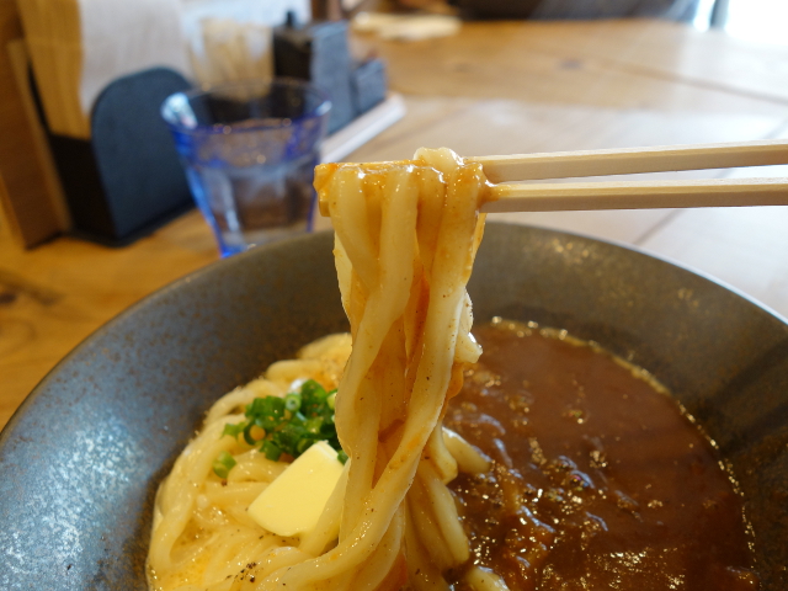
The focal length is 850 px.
Check whether the width of the napkin holder at (123, 161) is under 20 cm.
Yes.
Set the gripper width for the blue glass tumbler: how wide is it?
Approx. 7.1 cm.
How far apart, point to point, are the pat of butter at (298, 493) and the napkin holder at (123, 161)?
Approx. 19.2 cm.
